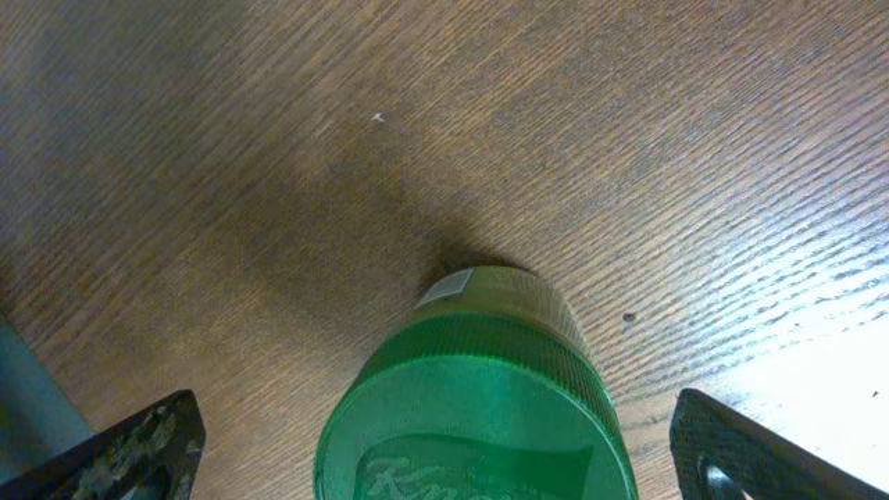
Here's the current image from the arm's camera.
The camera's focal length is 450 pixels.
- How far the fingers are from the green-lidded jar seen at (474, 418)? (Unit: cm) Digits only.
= 0.9
